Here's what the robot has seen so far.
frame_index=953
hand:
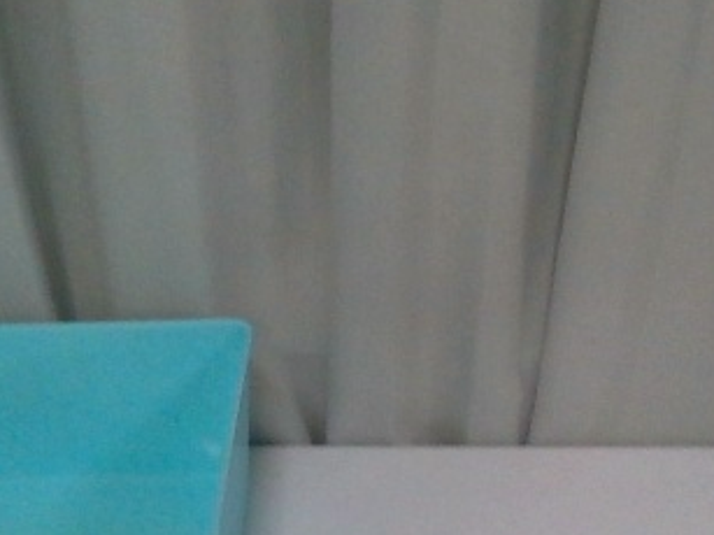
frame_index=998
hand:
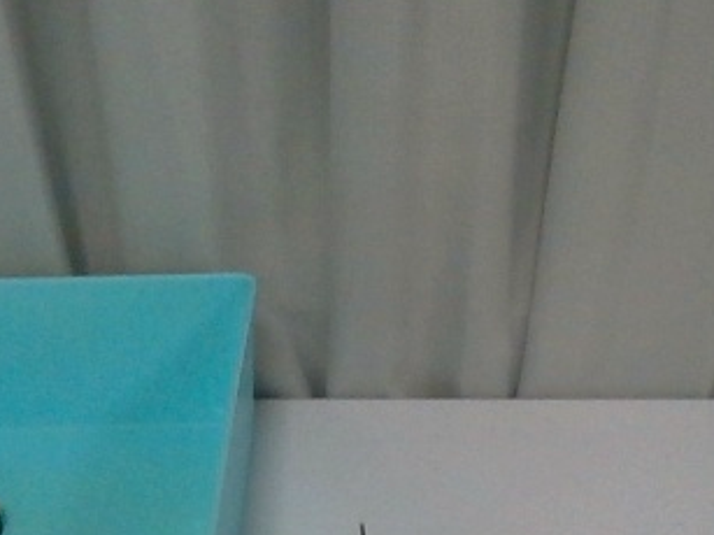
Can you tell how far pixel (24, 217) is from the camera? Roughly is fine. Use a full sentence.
The camera depth at pixel (24, 217) is 519mm.

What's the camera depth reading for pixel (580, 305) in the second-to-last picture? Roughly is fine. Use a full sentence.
The z-distance from the camera to pixel (580, 305) in the second-to-last picture is 524mm.

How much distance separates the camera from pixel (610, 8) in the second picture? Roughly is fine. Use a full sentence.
In camera coordinates, pixel (610, 8) in the second picture has a depth of 463mm.

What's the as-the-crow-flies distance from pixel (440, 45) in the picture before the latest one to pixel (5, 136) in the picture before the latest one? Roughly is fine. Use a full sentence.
The straight-line distance between pixel (440, 45) in the picture before the latest one and pixel (5, 136) in the picture before the latest one is 220mm.

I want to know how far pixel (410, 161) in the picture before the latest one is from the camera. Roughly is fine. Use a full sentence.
Seen from the camera, pixel (410, 161) in the picture before the latest one lies at a depth of 488mm.

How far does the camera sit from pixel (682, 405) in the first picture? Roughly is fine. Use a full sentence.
Along the camera's viewing axis, pixel (682, 405) in the first picture is 562mm out.

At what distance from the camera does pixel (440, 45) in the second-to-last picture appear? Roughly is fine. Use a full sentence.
The camera depth at pixel (440, 45) in the second-to-last picture is 463mm.

